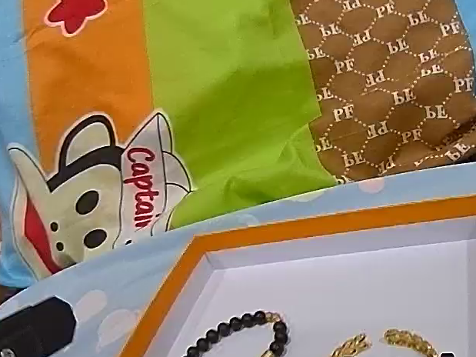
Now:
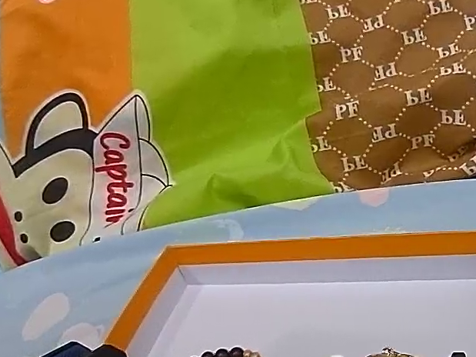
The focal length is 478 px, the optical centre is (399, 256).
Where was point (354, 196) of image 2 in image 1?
[355, 186]
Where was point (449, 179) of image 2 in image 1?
[436, 166]
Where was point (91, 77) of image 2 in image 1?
[115, 100]
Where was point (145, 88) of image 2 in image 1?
[166, 107]
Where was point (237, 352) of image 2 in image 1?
[260, 315]
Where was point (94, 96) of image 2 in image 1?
[119, 116]
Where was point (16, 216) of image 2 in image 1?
[52, 227]
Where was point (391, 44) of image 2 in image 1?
[378, 54]
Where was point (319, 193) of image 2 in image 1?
[324, 186]
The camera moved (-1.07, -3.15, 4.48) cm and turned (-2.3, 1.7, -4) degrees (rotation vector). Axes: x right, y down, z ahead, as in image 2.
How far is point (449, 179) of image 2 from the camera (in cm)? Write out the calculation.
Match in image 1: (436, 166)
Lens distortion: small
Corrected for the turn = (436, 166) rotated by (2.3, -1.7, 4) degrees = (429, 149)
Shift in y = 149 - 179 = -30 px
Pixels from centre = 149 - 256 = -107 px
Depth = (focal length * move down - pixels from centre * move ahead) / shift = (478 * (-3.15) - (-107) * 4.48) / (-30) = (-1505.7 - (-479.36)) / (-30) = -1026.34 / (-30) = 34.2 cm
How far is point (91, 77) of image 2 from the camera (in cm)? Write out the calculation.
Match in image 1: (115, 100)
Lens distortion: too large to triangulate
Depth by eye: about 31.2 cm
